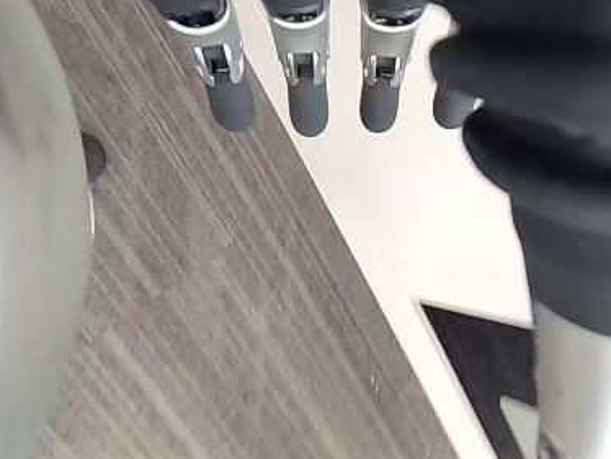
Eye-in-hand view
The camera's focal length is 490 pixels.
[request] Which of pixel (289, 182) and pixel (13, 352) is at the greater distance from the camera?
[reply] pixel (289, 182)
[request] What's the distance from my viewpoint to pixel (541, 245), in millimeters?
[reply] 79
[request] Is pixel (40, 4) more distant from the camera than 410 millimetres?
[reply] yep
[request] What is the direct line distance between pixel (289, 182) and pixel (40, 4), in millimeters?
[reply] 333
